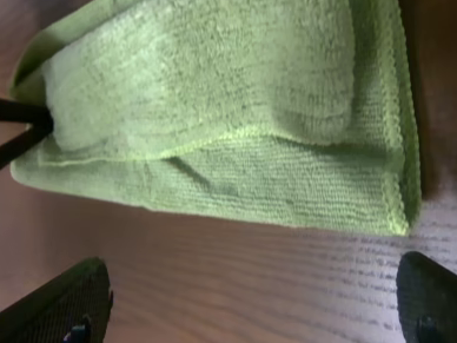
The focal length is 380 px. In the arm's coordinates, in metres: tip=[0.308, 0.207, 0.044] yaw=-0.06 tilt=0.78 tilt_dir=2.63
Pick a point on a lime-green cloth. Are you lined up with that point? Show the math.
Lime-green cloth: pixel (219, 80)
Spot straight below the gripper: (353, 228)
Gap right in the image ≈ -0.045 m
Gap up in the image ≈ 0.053 m
Image right, in the arm's axes = (cos(yaw), sin(yaw)) = (cos(-0.06), sin(-0.06)) = (0.998, -0.060)
Image up, in the arm's axes = (-sin(yaw), cos(yaw)) = (0.060, 0.998)
Move = gap right * image right + gap up * image up = -0.045 * (0.998, -0.060) + 0.053 * (0.060, 0.998) = (-0.042, 0.056) m
Goal = tip + move = (0.308, 0.207) + (-0.042, 0.056) = (0.266, 0.263) m
Distance to move = sqrt((-0.042)^2 + 0.056^2) = 0.070 m
Lined up (within 0.02 m)? 0.070 >= 0.02, so no
